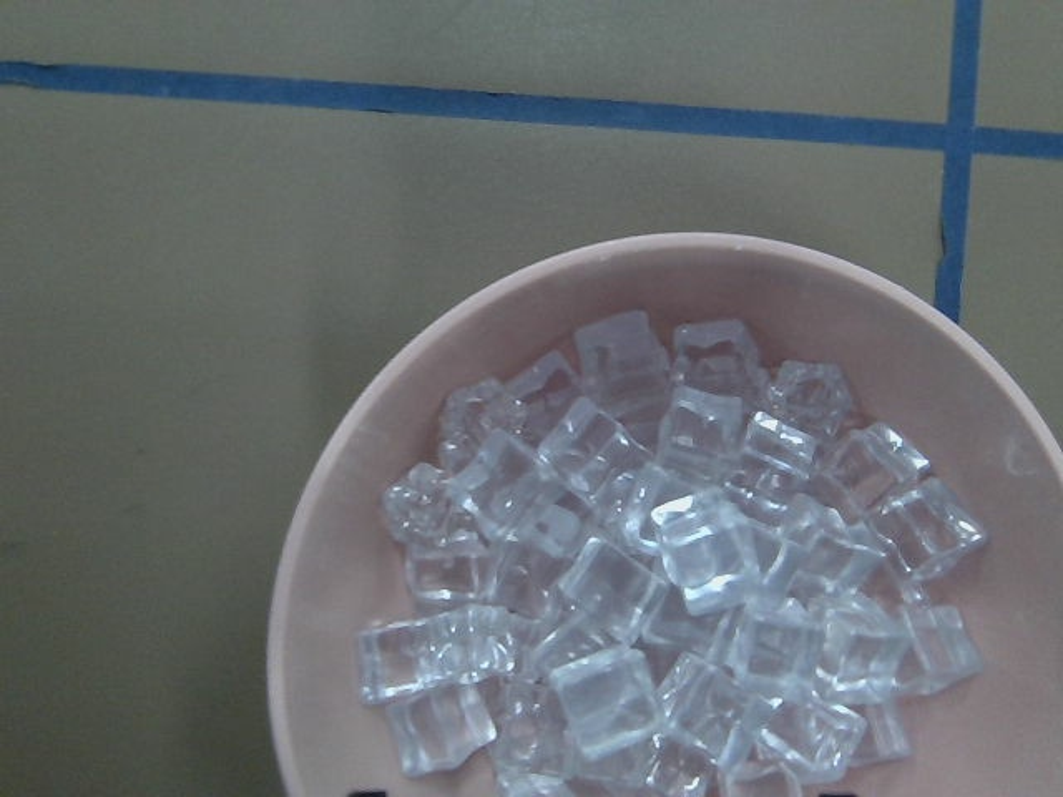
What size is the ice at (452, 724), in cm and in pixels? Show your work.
Real size ≈ 2.7 cm
Endpoints: (397, 745), (486, 713)
Size in the image = √((486 − 397)² + (745 − 713)²) = 95 px
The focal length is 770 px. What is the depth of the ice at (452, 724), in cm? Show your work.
Depth = focal length × real size / size in the image = 770 × 2.7 / 95 = 21.9 cm
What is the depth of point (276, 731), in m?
0.179
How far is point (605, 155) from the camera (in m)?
0.280
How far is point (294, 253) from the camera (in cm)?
27.9
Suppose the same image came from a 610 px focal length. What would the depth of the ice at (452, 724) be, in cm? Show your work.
Depth = focal length × real size / size in the image = 610 × 2.7 / 95 = 17.3 cm
